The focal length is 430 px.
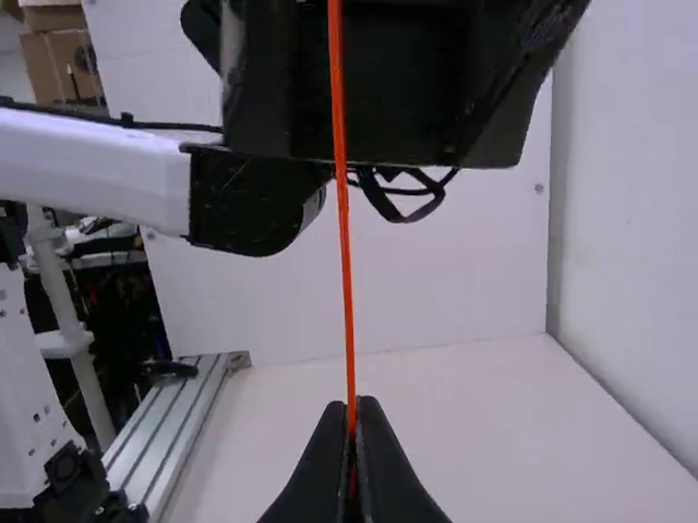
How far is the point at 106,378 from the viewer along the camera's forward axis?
6.186ft

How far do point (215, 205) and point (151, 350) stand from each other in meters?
1.725

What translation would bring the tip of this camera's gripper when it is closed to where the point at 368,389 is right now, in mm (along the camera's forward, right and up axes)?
(668, 31, -185)

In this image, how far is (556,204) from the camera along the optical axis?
2.637 ft

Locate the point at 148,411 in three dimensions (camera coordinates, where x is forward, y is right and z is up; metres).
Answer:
(0.714, -0.339, -0.244)

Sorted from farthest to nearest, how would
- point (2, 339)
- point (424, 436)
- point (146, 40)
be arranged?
point (146, 40), point (424, 436), point (2, 339)

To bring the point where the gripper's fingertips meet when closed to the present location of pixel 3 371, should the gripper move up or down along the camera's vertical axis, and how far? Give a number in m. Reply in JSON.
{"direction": "down", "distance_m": 0.044}

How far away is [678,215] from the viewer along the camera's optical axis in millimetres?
534

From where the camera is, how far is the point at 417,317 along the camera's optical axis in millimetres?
860

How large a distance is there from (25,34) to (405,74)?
305.2 centimetres

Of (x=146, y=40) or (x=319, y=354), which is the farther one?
(x=319, y=354)

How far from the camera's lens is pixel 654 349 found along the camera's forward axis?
1.958 ft

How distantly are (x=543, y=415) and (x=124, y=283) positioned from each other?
1727mm

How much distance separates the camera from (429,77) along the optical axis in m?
0.134

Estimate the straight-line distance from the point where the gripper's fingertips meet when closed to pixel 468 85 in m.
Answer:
0.100

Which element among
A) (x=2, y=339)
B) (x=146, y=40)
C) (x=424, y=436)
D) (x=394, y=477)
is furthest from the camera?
(x=146, y=40)

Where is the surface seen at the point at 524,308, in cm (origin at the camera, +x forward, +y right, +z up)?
(86.5, 35.2, -8.6)

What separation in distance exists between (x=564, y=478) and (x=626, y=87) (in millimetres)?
544

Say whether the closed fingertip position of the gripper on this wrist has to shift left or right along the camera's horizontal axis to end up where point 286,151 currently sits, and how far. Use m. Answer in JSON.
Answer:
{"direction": "left", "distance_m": 0.021}

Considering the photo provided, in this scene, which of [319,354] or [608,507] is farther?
[319,354]

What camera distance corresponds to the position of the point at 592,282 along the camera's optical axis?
0.733 m

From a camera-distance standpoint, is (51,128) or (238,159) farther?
(51,128)

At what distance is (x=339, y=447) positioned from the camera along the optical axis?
0.230 ft

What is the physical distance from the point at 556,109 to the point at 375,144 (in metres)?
0.763

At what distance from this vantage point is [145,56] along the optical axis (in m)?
0.701

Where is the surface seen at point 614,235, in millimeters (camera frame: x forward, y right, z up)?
(664, 413, 48)

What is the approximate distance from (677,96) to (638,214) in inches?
6.27
